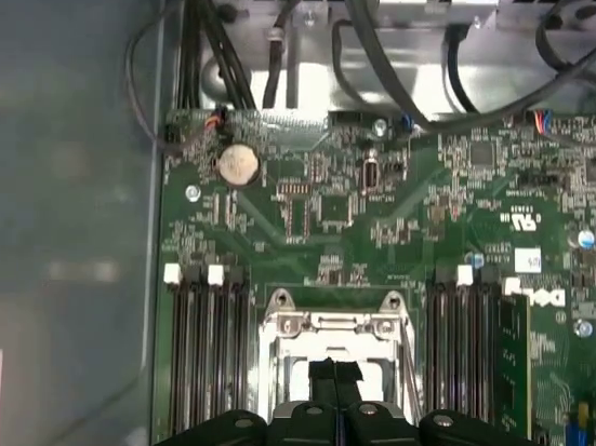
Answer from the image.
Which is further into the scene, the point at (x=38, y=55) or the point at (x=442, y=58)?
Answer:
the point at (x=442, y=58)
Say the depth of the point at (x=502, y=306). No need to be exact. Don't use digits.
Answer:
twenty centimetres
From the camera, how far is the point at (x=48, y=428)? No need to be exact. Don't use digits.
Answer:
fourteen centimetres
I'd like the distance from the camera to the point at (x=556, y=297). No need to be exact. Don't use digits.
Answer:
twenty-one centimetres
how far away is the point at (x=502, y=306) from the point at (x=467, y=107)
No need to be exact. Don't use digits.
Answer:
ten centimetres
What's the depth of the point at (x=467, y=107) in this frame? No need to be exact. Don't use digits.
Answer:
twenty-two centimetres
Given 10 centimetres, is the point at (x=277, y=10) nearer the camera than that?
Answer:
no
